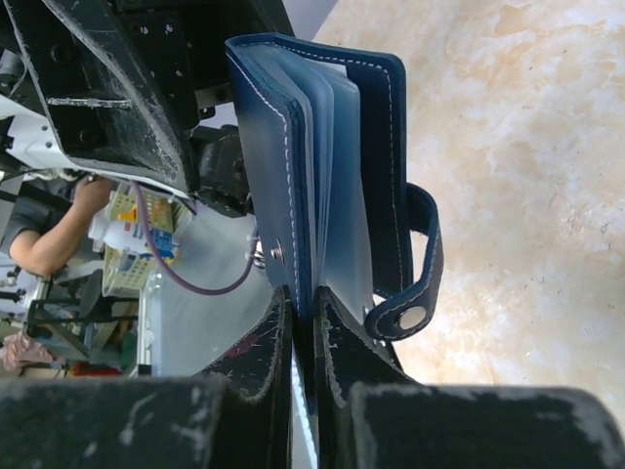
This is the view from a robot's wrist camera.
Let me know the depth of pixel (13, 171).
About 0.485 metres.
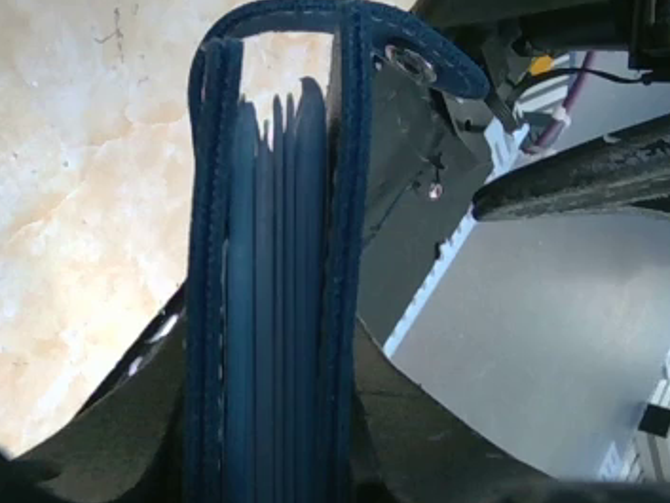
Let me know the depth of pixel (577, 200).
About 0.142 metres.
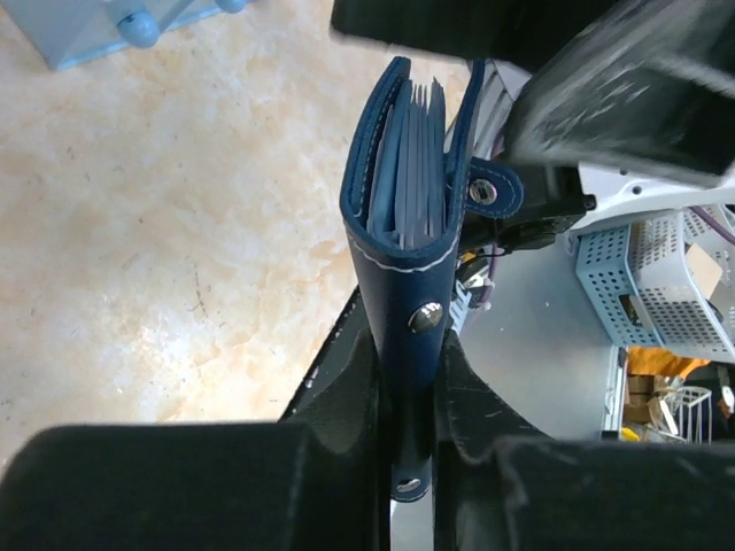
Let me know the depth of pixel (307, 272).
About 0.379 metres.
